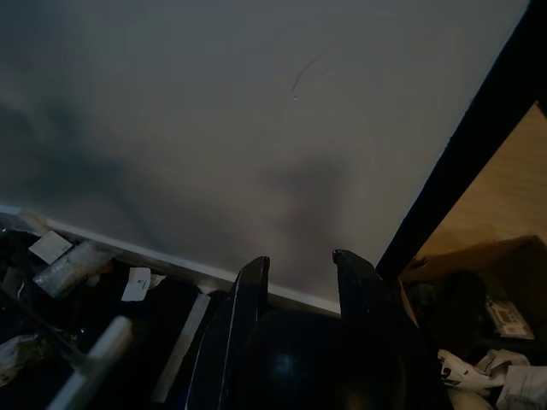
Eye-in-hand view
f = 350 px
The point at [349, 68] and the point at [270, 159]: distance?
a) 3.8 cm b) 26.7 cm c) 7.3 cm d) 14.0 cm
d
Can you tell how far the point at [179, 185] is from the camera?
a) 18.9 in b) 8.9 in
a
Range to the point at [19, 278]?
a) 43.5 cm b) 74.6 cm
b
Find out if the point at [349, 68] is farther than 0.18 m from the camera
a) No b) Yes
b
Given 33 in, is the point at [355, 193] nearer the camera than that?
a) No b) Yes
b
